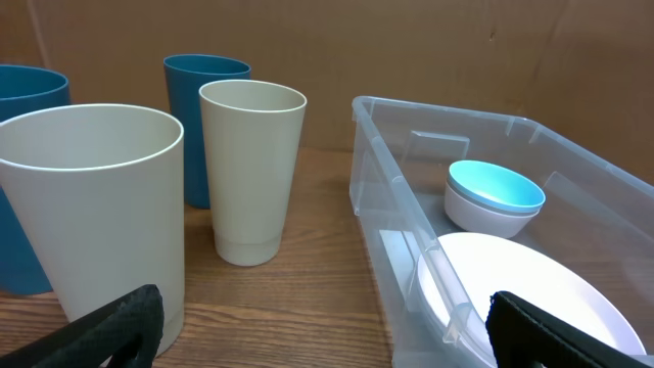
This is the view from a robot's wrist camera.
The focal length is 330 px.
- Which of the surface at (143, 270) and the surface at (574, 255) is at the front, depth-wise?
- the surface at (143, 270)
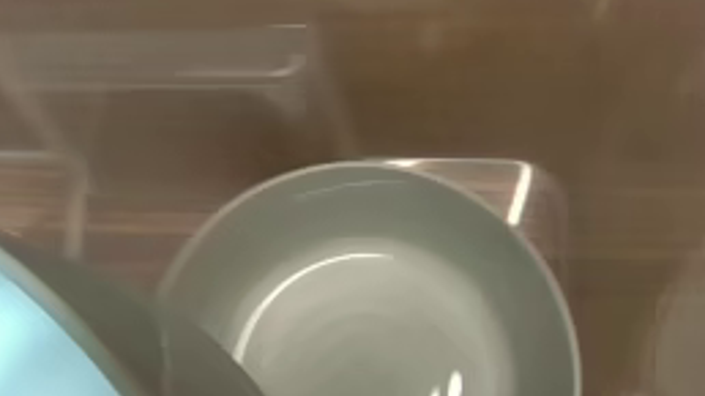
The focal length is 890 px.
- Which of the surface at (97, 165) and the surface at (665, 66) is at the front, depth-wise?
- the surface at (665, 66)
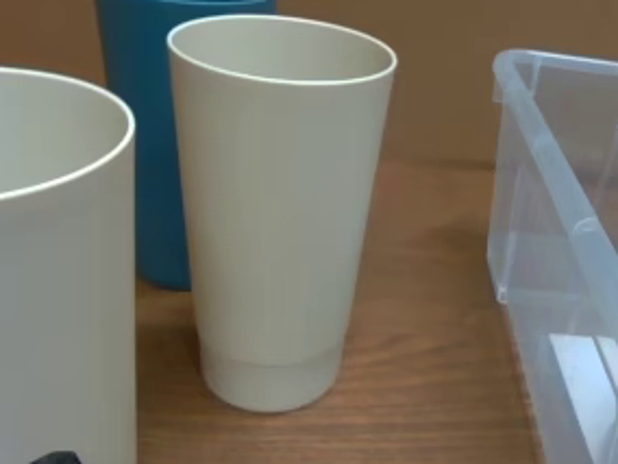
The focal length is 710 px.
- Which of the surface at (72, 375) and the surface at (44, 118) is at the front, depth-wise?
- the surface at (72, 375)
